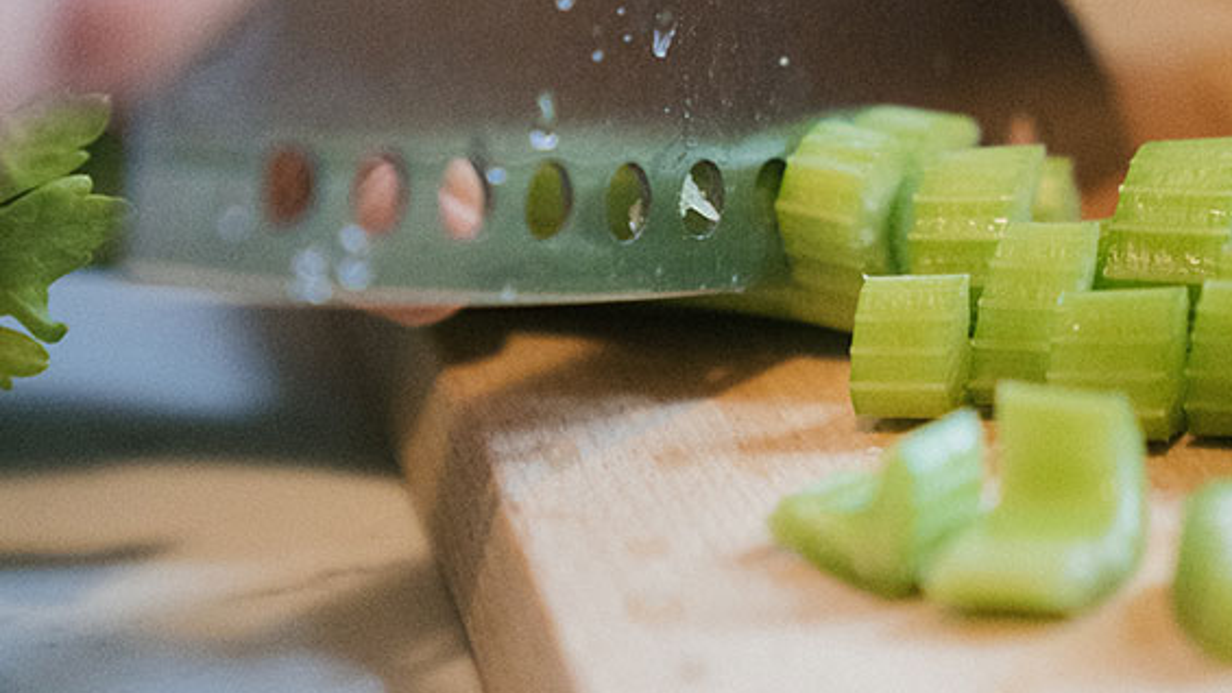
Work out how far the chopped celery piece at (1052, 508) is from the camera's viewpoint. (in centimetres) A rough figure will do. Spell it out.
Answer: thirty centimetres
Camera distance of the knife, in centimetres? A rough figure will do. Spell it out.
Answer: thirty-six centimetres
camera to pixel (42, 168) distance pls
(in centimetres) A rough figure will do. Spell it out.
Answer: thirty-five centimetres
